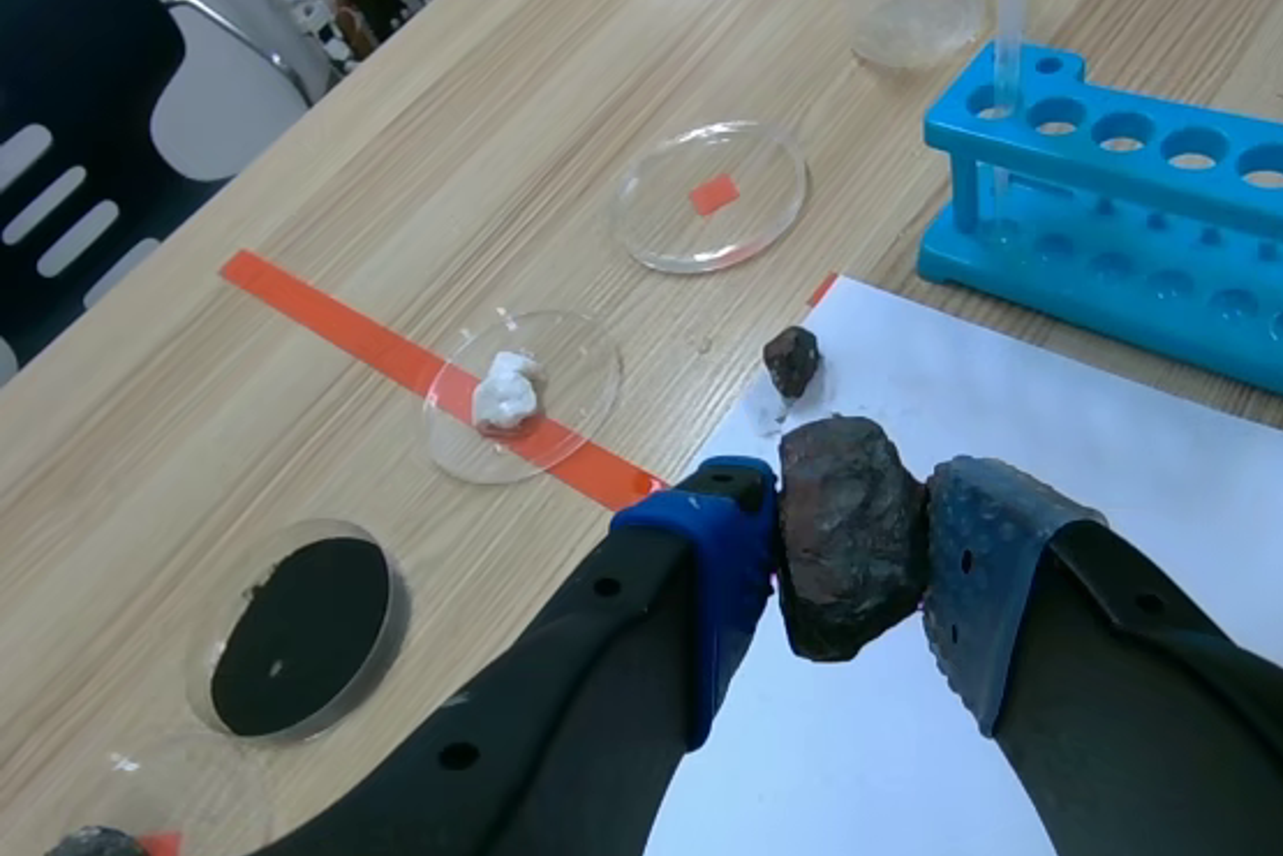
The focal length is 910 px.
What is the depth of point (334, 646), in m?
0.334
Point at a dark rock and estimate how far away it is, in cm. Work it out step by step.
Location: (856, 519)
Opposite edges: (782, 539), (925, 539)
Size in the image = 925 - 782 = 143 px
Real size ≈ 2.3 cm
Distance = focal length * real size / size in the image = 910 * 2.3 / 143 = 14.6 cm
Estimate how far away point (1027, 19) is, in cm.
42.5
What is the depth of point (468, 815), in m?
0.071
